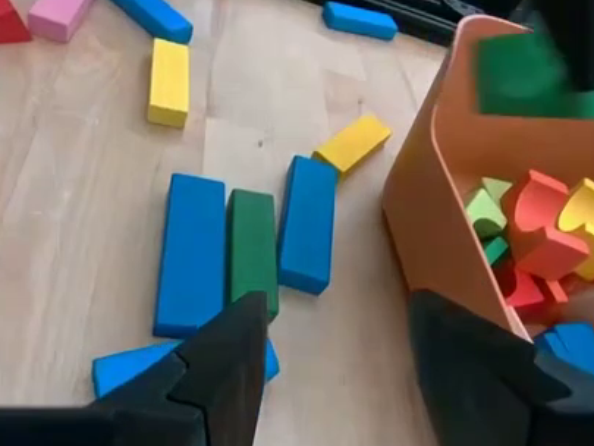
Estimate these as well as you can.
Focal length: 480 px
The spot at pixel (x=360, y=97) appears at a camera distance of 40.2 cm.
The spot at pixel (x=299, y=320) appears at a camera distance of 24.7 cm.
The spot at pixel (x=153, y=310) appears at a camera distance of 22.1 cm.
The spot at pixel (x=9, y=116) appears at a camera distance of 25.9 cm.
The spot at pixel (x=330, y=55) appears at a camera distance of 43.0 cm.
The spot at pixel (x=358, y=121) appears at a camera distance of 35.4 cm.
